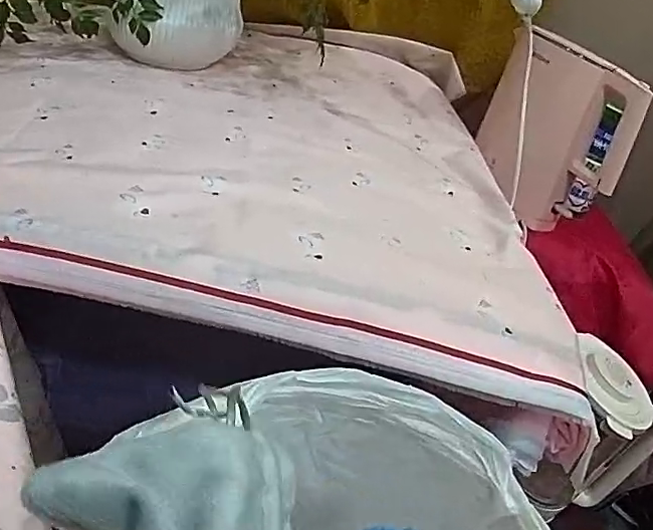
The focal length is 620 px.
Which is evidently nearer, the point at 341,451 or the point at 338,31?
the point at 341,451

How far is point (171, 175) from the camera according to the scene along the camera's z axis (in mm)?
465

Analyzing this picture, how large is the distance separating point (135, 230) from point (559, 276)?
0.560 meters

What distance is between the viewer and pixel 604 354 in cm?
65.9

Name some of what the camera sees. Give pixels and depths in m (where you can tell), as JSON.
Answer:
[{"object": "pink cloth", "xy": [77, 175], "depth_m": 0.423}, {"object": "potted plant", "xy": [179, 9], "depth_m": 0.643}, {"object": "white-lined trash bin", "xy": [499, 484], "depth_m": 0.324}, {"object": "pink water dispenser", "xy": [574, 128]}]

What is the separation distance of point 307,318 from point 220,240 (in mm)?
79

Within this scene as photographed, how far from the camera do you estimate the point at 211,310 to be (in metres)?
0.370

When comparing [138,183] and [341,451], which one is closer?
[341,451]

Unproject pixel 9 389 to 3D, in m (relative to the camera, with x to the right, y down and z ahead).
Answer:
(-0.171, 0.064, 0.299)

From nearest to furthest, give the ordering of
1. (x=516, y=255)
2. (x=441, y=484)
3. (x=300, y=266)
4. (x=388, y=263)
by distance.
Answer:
(x=441, y=484), (x=300, y=266), (x=388, y=263), (x=516, y=255)

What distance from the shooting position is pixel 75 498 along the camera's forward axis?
0.117 m

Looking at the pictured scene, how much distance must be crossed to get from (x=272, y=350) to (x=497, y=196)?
0.343 m

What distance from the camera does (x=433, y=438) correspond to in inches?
13.55

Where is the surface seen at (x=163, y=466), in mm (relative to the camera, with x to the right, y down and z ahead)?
(-36, 45, 130)

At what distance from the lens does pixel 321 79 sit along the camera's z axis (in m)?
0.814

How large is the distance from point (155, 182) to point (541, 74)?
505 millimetres

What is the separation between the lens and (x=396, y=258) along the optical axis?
0.458 meters

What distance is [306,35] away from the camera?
0.934 meters
